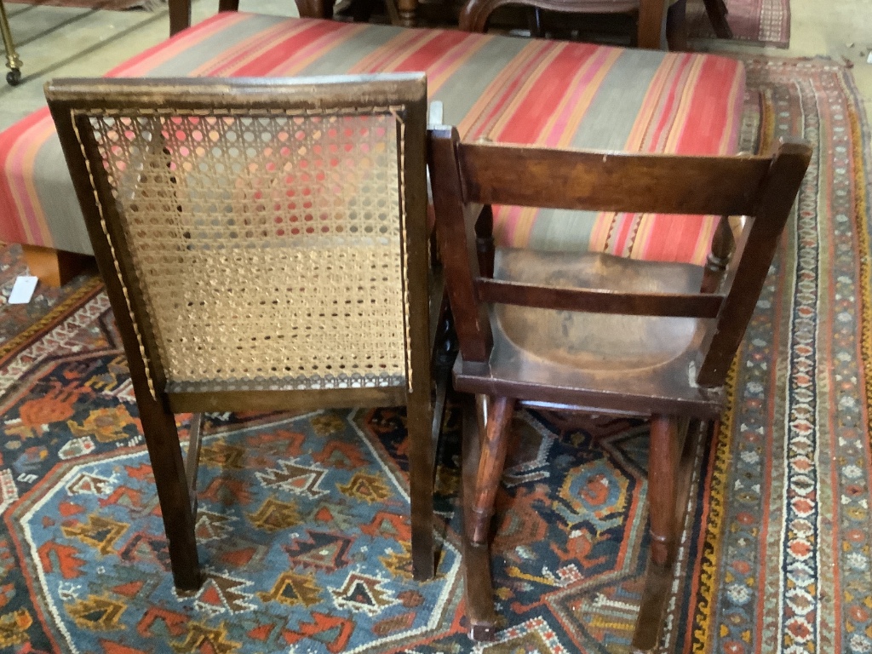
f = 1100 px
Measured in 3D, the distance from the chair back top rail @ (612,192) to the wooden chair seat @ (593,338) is 1.3ft.
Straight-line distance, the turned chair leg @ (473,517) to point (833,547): 2.0ft.
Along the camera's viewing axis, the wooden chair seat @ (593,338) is 5.4ft out.
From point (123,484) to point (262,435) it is 0.9ft.
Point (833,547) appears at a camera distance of 6.1ft.
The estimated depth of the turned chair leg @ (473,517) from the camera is 5.8ft.
